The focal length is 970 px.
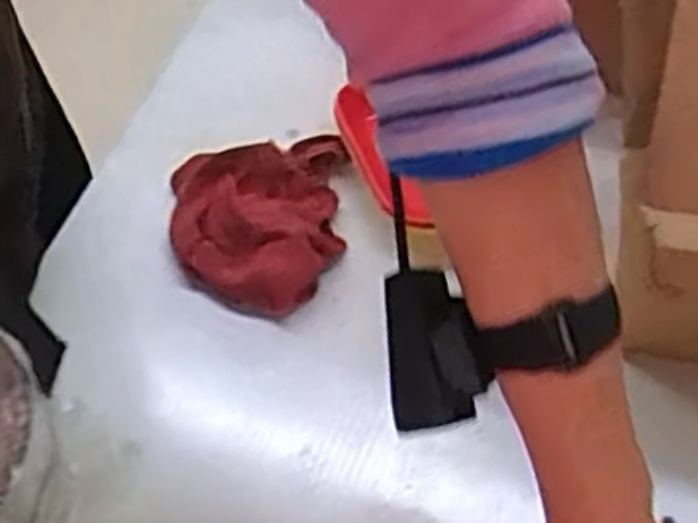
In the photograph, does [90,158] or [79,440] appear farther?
[90,158]

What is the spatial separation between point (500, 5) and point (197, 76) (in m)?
0.570

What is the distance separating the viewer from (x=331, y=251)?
27.34 inches

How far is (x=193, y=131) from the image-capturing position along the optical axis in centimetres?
86.7

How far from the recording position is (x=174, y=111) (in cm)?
86.5

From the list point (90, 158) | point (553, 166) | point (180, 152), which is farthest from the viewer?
point (180, 152)

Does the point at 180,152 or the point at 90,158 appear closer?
the point at 90,158

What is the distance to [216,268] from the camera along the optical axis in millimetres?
685

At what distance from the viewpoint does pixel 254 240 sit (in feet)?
2.244

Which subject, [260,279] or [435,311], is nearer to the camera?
[435,311]

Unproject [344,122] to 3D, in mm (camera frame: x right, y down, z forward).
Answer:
(-3, -104, 723)

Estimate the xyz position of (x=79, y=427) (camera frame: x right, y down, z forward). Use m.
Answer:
(-0.147, 0.091, 0.537)

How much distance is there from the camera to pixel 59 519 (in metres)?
0.505

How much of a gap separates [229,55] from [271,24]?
47 mm

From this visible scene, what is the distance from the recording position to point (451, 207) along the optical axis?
0.393m

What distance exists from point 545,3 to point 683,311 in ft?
1.054

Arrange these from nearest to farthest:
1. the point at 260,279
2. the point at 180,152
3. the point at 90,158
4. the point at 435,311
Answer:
the point at 435,311, the point at 260,279, the point at 90,158, the point at 180,152

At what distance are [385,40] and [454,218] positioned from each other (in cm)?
8.2

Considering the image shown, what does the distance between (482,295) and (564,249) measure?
0.041 metres

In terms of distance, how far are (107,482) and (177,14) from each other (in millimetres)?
400

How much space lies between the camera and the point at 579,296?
38.8 centimetres

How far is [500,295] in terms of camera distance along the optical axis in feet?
1.290

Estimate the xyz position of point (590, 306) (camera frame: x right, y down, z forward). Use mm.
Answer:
(97, 18, 389)
